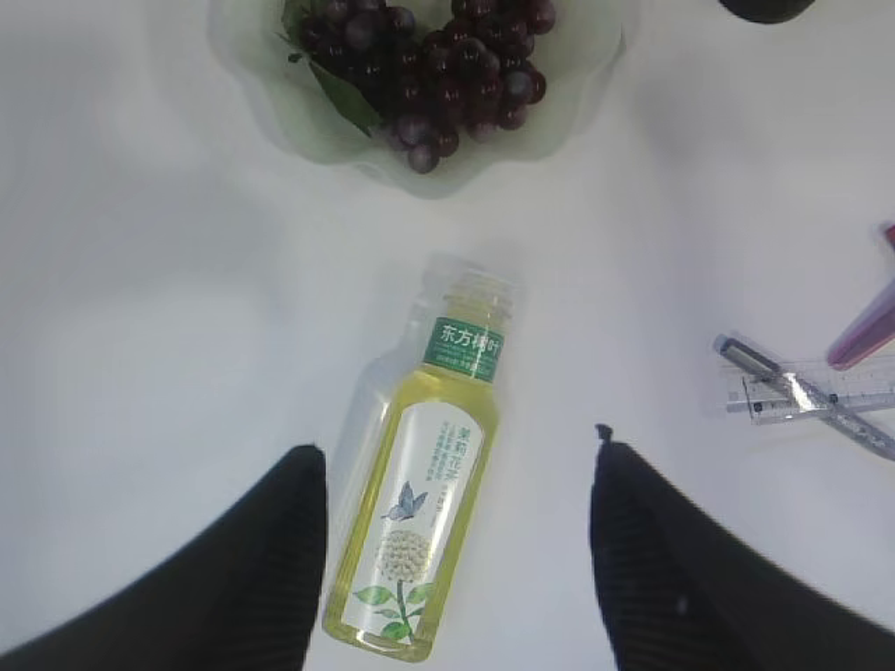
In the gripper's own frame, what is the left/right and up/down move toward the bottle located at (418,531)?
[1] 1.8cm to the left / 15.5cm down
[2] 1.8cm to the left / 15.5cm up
1
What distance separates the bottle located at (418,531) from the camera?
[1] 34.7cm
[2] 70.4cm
1
